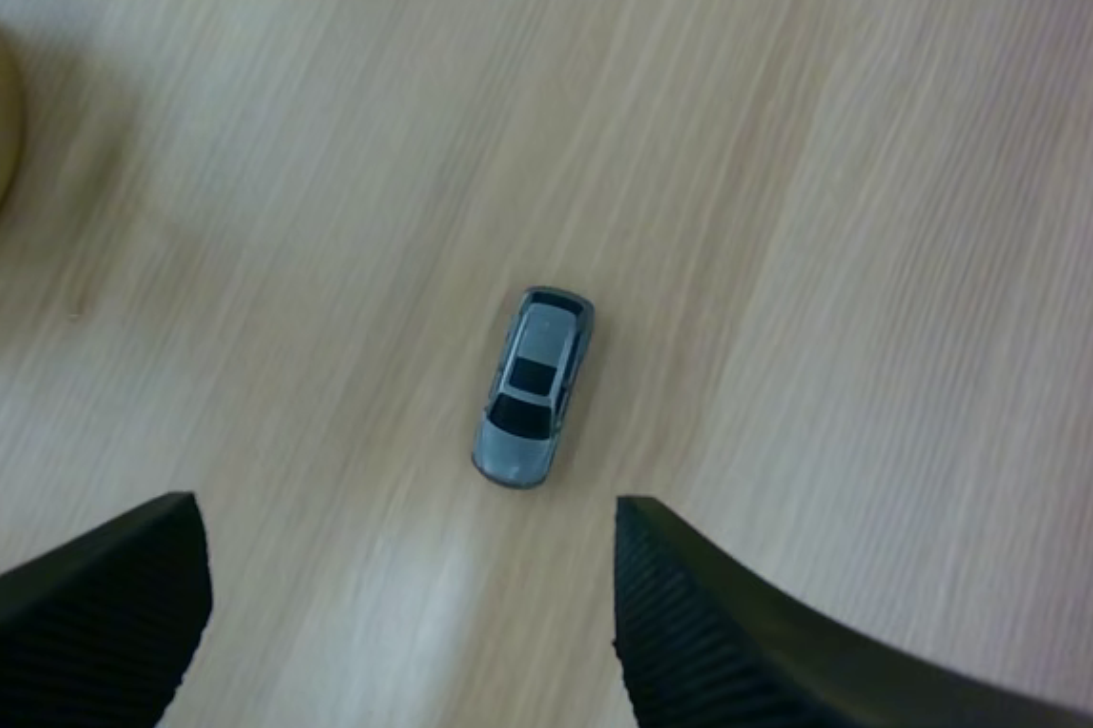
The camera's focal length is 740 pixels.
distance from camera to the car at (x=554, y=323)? 0.247 m
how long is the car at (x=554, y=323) 0.069 m
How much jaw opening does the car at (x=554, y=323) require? 0.025 m
